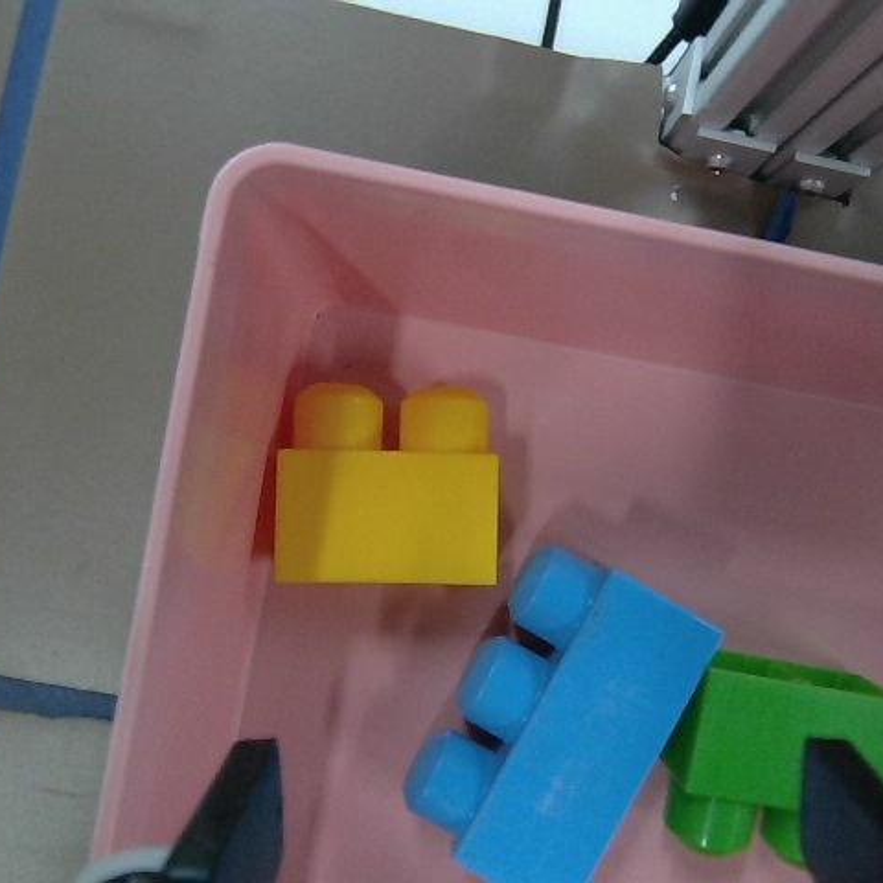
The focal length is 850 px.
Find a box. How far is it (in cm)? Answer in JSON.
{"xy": [810, 442], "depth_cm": 28.8}
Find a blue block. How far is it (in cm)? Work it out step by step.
Pixel: (584, 716)
Edges: (466, 676), (644, 777)
Apparent size = sqrt((644 - 466)**2 + (777 - 676)**2) = 205 px
Physical size ~ 5.8 cm
Distance from the camera = focal length * physical size / apparent size = 850 * 5.8 / 205 = 24.0 cm
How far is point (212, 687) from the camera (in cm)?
23.0
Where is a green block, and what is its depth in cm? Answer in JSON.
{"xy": [736, 745], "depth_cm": 24.6}
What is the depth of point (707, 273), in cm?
19.7
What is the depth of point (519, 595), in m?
0.256
